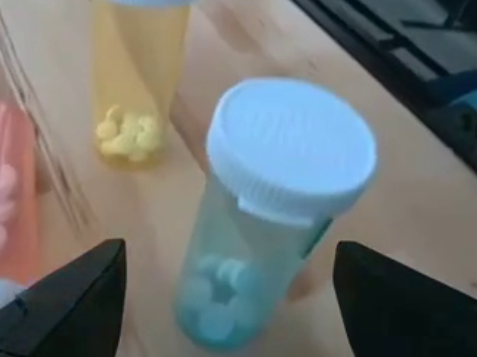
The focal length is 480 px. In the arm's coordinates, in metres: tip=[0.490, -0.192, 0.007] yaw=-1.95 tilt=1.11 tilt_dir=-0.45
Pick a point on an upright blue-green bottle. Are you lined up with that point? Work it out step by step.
Upright blue-green bottle: pixel (270, 214)
Going straight down, the gripper lands at: (241, 264)
Gap right in the image ~ -0.004 m
Gap up in the image ~ -0.016 m (measured in the arm's xy plane; from this camera angle, the point appears above the landing spot)
Image right, in the arm's axes = (cos(yaw), sin(yaw)) = (cos(-1.95), sin(-1.95)) = (-0.370, -0.929)
Image up, in the arm's axes = (-sin(yaw), cos(yaw)) = (0.929, -0.370)
Move = gap right * image right + gap up * image up = -0.004 * (-0.370, -0.929) + (-0.016) * (0.929, -0.370) = (-0.013, 0.010) m
New position = tip + move = (0.490, -0.192) + (-0.013, 0.010) = (0.477, -0.182) m
Length of the move = sqrt((-0.013)**2 + 0.010**2) = 0.016 m
Lined up (within 0.02 m)? 0.016 < 0.02, so yes
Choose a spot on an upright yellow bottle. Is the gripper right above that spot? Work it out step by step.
Upright yellow bottle: pixel (136, 42)
Going straight down, the gripper lands at: (241, 264)
Gap right in the image ~ -0.028 m
Gap up in the image ~ 0.041 m
Image right, in the arm's axes = (cos(yaw), sin(yaw)) = (cos(-1.95), sin(-1.95)) = (-0.370, -0.929)
Image up, in the arm's axes = (-sin(yaw), cos(yaw)) = (0.929, -0.370)
Move = gap right * image right + gap up * image up = -0.028 * (-0.370, -0.929) + 0.041 * (0.929, -0.370) = (0.048, 0.011) m
New position = tip + move = (0.490, -0.192) + (0.048, 0.011) = (0.538, -0.181) m
Length of the move = sqrt(0.048**2 + 0.011**2) = 0.049 m
Lined up (within 0.02 m)? 0.049 >= 0.02, so no
